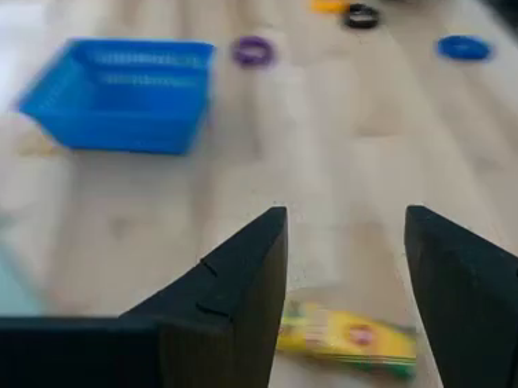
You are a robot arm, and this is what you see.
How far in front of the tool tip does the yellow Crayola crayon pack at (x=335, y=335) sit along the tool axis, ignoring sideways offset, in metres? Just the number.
0.122

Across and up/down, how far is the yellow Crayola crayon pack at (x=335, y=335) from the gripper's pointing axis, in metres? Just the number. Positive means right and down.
(0.005, 0.149)

